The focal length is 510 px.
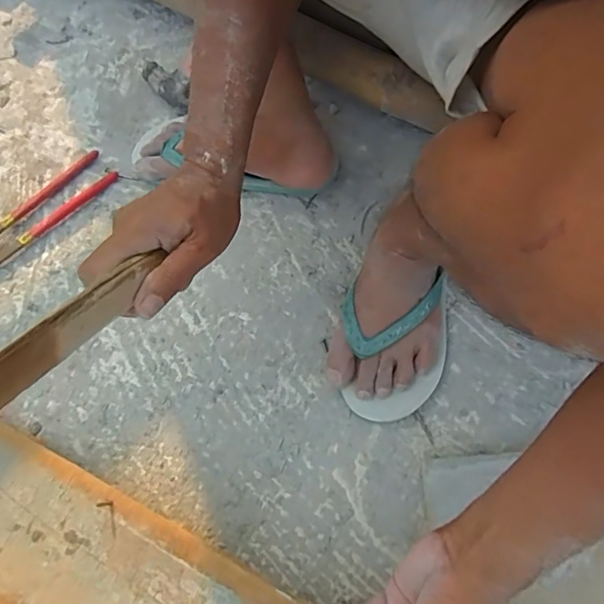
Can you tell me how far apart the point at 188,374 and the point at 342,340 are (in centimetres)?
17.9

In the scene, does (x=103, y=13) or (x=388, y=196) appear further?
(x=103, y=13)

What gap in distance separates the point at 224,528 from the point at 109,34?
67.9cm

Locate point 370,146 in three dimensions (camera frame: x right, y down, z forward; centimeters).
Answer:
(9.1, -21.0, 65.7)

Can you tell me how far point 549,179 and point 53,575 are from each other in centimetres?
50.6

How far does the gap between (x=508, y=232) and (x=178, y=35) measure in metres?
0.675

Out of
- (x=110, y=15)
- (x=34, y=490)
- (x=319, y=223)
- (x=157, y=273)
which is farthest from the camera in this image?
(x=110, y=15)

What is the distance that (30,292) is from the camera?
605 mm

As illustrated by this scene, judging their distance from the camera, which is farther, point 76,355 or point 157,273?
point 76,355

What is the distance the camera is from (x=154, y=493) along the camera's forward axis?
0.549m

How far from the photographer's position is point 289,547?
1.769ft

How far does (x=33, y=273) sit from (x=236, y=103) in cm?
38.4

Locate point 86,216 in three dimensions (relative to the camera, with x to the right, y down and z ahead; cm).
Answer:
(-27.4, -11.2, 62.8)

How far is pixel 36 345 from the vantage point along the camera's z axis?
252mm

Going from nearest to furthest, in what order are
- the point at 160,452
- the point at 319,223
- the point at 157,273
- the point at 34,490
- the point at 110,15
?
the point at 157,273
the point at 34,490
the point at 160,452
the point at 319,223
the point at 110,15

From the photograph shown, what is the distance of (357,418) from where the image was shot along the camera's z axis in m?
0.568

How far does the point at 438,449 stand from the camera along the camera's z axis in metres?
0.563

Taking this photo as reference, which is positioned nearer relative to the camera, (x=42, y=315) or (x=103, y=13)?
(x=42, y=315)

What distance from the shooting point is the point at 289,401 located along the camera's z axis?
575 millimetres

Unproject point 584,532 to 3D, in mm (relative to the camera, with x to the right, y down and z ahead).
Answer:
(184, 148, 356)

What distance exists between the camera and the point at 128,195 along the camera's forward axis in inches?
25.12

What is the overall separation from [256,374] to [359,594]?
23.4 centimetres

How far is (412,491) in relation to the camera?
0.555 metres
